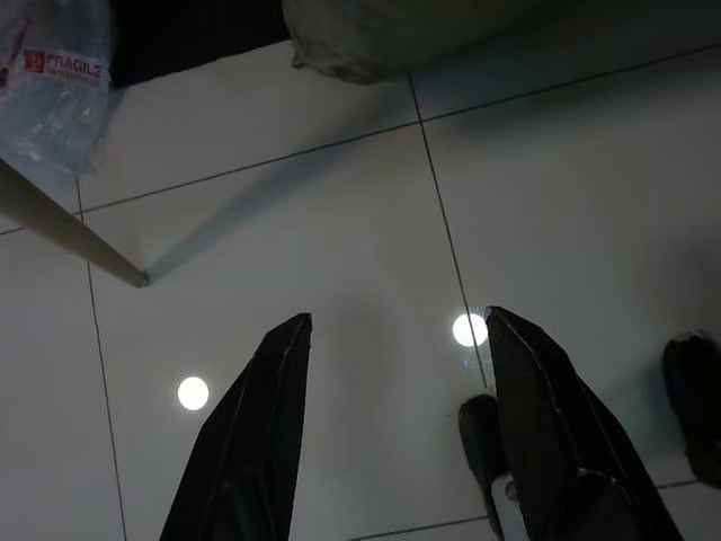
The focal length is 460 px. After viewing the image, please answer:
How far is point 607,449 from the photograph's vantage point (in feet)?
0.225

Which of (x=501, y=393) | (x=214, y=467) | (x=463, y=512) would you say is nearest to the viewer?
(x=214, y=467)

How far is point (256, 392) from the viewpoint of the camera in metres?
0.080

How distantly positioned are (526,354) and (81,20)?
827 millimetres

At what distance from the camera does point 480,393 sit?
0.618 m

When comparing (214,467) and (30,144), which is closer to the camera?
(214,467)

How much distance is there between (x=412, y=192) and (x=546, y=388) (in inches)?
23.88

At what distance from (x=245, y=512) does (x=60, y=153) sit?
805 millimetres

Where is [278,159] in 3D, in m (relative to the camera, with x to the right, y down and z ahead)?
(-0.132, -0.170, 0.713)

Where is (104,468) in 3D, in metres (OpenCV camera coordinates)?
(-0.381, 0.295, 0.664)

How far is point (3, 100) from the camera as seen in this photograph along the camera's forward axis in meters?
0.677

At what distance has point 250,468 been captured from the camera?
67mm

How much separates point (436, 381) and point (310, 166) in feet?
1.211

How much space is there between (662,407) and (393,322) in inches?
14.45

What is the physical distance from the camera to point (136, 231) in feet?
2.306

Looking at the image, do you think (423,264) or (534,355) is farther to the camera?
(423,264)

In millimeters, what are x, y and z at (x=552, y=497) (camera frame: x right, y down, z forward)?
(31, 38, 75)

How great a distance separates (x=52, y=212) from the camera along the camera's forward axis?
0.412m

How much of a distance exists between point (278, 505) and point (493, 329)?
0.194 feet

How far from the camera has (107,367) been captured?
682mm

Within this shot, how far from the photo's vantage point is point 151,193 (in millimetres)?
728

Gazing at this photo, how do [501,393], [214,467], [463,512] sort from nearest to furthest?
[214,467] → [501,393] → [463,512]

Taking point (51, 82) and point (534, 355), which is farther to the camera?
point (51, 82)
